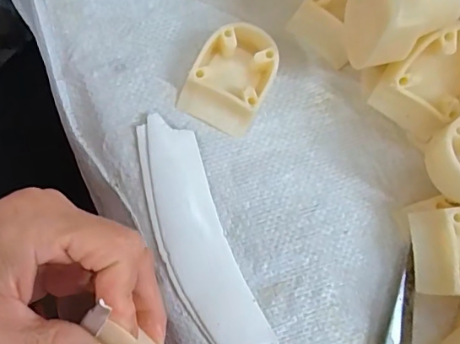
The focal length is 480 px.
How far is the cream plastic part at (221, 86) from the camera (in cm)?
28.7
